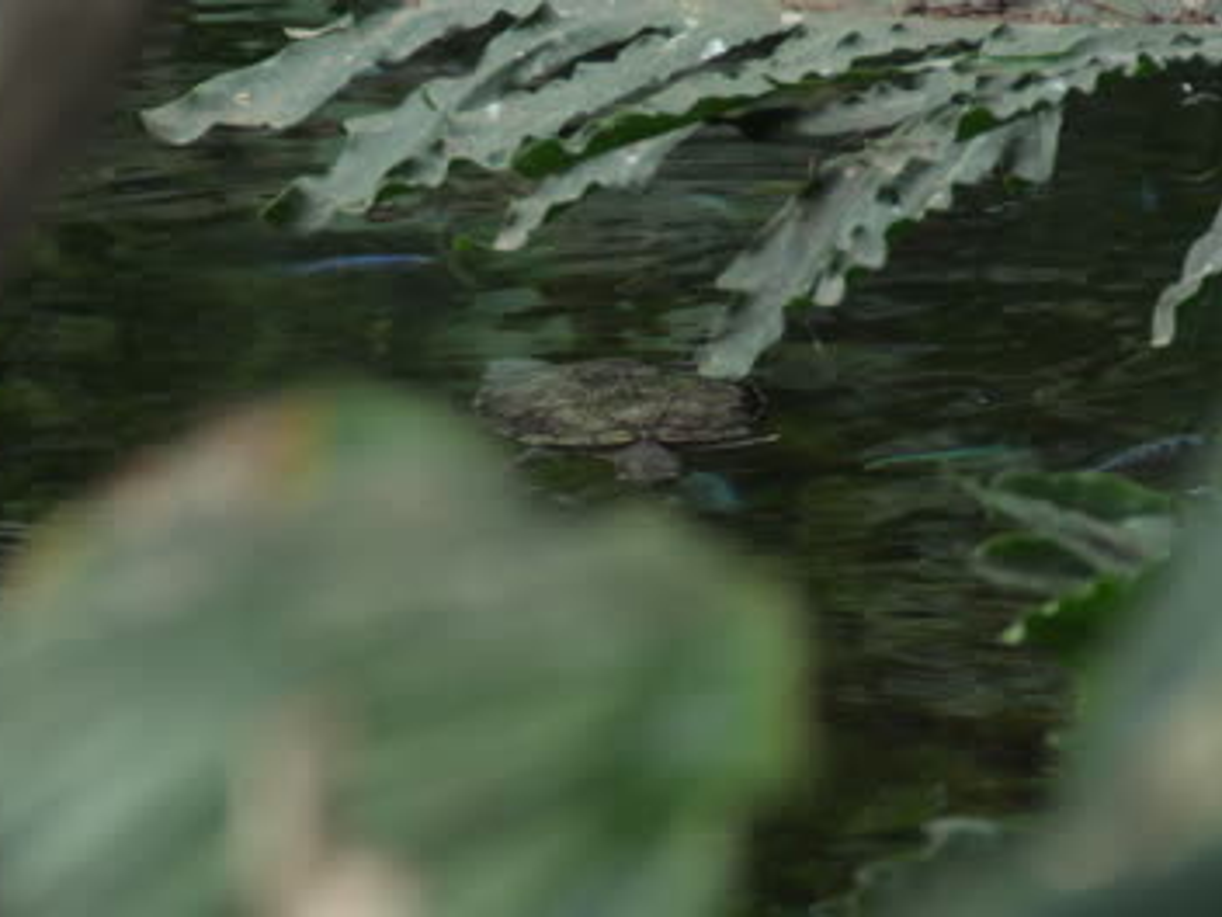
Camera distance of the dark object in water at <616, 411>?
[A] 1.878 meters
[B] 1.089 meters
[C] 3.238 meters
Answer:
[C] 3.238 meters
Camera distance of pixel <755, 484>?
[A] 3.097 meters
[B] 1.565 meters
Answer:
[A] 3.097 meters
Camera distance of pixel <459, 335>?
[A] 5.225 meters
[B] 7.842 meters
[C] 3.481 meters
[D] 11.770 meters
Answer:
[C] 3.481 meters
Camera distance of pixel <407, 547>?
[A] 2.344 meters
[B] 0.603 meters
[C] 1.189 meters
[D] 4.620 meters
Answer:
[C] 1.189 meters
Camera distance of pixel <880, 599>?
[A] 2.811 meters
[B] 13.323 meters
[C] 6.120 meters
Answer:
[A] 2.811 meters
